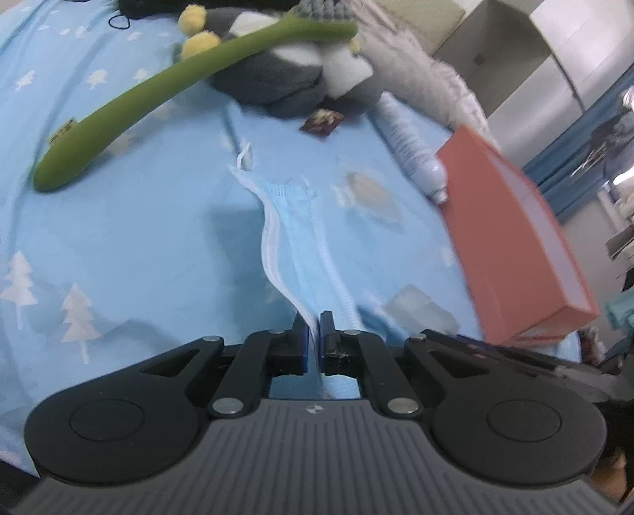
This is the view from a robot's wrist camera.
| the spot at x=180, y=244 ↔ the spot at x=507, y=314 distance (millimeters) | 354 |
| the spot at x=159, y=264 ↔ the spot at x=503, y=233 distance (millimeters) | 382 |
| the spot at x=159, y=264 distance from viewpoint (millimeters) | 182 |
| the spot at x=507, y=314 distance from lens (millimeters) | 301 |
| depth reading for the spot at x=426, y=265 (millimeters) | 338 |
| farther of the spot at x=327, y=193 and the spot at x=180, y=244 | spot at x=327, y=193 |
| sensor-to-spot at x=503, y=233 distance (millimeters) | 332 |
